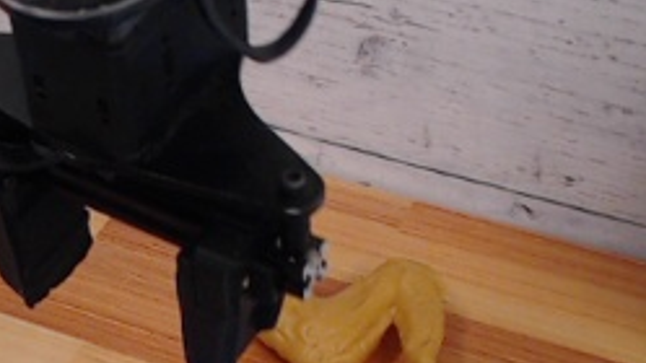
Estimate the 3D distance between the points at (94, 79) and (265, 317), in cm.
8.6
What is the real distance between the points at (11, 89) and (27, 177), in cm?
2.8
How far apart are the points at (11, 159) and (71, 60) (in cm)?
5.2
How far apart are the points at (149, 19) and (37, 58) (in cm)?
2.6
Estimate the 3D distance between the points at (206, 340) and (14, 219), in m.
0.056
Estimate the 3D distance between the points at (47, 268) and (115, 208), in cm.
4.4
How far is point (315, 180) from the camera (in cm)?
31.9
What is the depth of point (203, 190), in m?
0.324
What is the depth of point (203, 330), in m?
0.352
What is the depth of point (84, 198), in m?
0.361
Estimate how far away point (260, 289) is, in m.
0.344
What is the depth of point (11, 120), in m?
0.363
